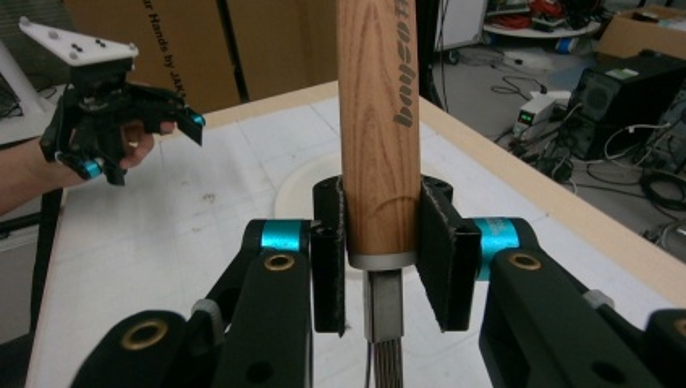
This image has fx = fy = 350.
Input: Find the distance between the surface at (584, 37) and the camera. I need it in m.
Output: around 2.428 metres
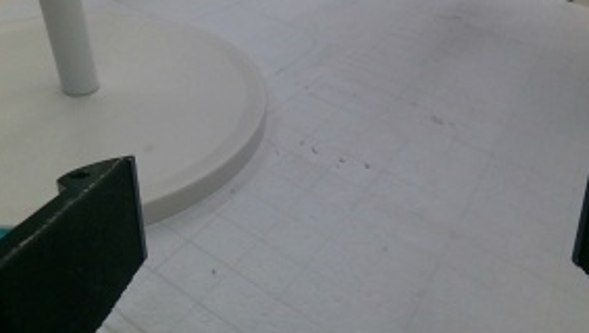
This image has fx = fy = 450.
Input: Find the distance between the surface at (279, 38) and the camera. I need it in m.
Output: around 0.380 metres
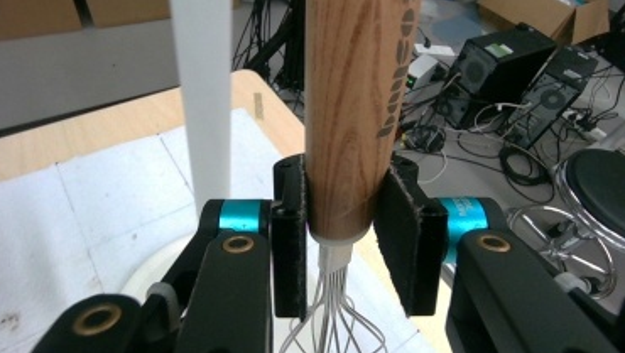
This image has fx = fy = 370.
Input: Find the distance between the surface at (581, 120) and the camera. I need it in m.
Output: around 1.704 metres
